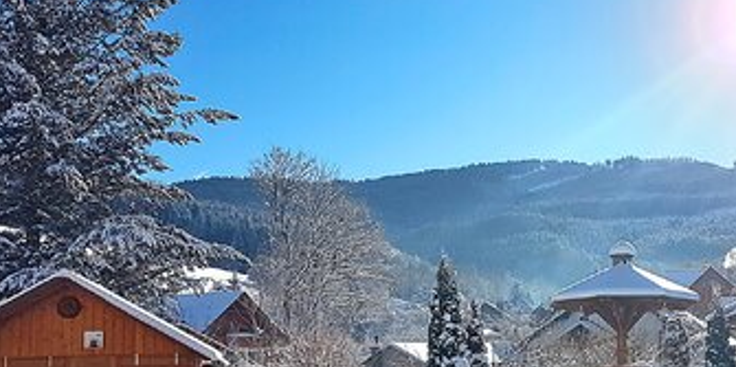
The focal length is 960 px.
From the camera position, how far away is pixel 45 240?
2404 cm

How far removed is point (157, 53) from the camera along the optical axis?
2553 cm

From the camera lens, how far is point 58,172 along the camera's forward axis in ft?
76.2

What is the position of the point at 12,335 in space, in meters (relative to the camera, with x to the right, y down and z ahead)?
(-7.16, 3.10, 20.24)

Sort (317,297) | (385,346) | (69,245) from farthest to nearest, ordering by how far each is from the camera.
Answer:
(385,346)
(317,297)
(69,245)

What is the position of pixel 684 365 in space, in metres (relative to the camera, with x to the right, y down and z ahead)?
(9.57, 5.52, 27.91)

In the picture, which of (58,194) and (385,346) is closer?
(58,194)

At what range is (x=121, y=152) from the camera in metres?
24.6

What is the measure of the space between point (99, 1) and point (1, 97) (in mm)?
3522

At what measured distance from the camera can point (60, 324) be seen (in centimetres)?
2030

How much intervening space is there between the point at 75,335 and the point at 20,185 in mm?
5136

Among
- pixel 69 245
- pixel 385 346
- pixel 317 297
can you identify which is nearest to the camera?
pixel 69 245

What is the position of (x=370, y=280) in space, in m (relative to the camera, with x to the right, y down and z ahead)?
(0.13, 4.68, 46.33)

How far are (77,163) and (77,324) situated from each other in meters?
5.21

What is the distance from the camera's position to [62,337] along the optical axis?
20.3 m

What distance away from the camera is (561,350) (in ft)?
95.5

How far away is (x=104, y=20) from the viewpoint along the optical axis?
82.5 ft

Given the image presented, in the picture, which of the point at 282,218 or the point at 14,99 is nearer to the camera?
the point at 14,99

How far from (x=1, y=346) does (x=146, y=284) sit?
14.9 ft

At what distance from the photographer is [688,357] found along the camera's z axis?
92.9 feet

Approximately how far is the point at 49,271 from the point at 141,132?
4.21 metres

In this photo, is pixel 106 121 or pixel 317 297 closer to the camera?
pixel 106 121

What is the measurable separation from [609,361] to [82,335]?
1533cm
